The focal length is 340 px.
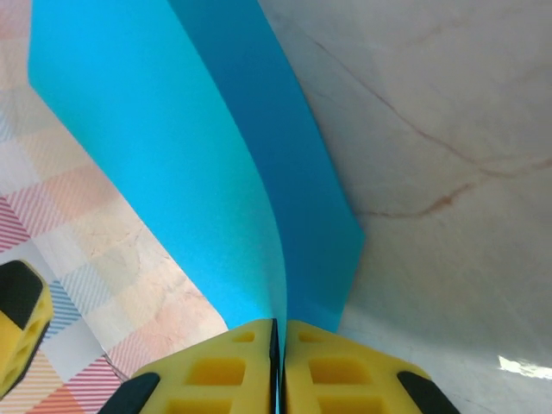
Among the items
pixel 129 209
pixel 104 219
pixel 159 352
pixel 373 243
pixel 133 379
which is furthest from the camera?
pixel 159 352

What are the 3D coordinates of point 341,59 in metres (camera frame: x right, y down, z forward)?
(0.014, -0.030, 0.069)

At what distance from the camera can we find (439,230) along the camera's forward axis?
0.072m

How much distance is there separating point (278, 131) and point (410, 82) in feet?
0.113

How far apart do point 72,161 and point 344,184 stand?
20.2 cm

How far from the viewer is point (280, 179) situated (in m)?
0.087

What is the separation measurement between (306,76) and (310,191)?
2.7 cm

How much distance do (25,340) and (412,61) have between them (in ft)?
0.570

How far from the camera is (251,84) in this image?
0.087 metres

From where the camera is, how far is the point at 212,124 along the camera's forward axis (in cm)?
10.3

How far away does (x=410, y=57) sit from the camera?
0.197 ft

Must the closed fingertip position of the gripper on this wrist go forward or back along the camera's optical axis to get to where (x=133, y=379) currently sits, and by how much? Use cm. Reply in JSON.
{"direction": "back", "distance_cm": 3.2}

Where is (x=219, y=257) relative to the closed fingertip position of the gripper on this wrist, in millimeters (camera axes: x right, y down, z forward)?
(-24, -14, 50)

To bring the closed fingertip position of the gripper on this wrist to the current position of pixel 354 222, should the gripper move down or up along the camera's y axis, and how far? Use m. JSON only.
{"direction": "up", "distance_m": 0.031}

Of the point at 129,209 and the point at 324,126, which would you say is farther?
the point at 129,209

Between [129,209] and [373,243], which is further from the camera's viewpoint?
[129,209]

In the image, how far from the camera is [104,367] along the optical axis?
2.181 ft

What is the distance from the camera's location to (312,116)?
0.264 ft

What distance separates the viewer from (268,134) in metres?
0.088

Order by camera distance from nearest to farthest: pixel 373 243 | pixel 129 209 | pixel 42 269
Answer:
pixel 373 243 < pixel 129 209 < pixel 42 269

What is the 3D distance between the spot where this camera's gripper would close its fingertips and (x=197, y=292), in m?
0.097

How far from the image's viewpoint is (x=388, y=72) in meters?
0.064

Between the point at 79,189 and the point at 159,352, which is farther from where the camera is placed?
the point at 159,352

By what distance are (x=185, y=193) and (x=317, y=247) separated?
2.65 inches

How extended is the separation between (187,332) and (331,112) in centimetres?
19.2

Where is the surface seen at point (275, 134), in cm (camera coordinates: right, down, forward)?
(0.1, -1.9, 8.7)

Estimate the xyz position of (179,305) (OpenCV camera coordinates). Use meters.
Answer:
(-0.057, 0.060, 0.208)
